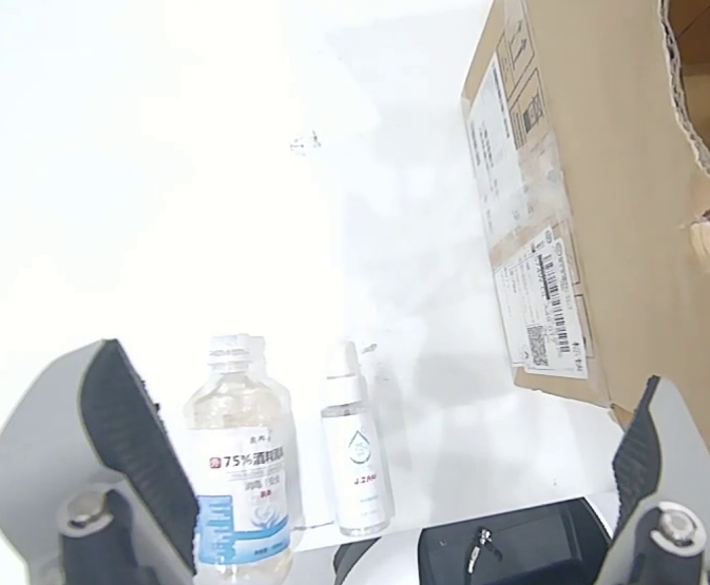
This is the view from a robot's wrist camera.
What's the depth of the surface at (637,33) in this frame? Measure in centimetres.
14.0 centimetres
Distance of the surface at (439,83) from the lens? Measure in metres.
0.419 metres
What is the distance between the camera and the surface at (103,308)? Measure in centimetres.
40.3 centimetres
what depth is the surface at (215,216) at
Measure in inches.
16.1 inches
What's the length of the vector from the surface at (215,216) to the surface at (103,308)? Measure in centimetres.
11.3 centimetres
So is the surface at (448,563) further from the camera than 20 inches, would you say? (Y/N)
Y
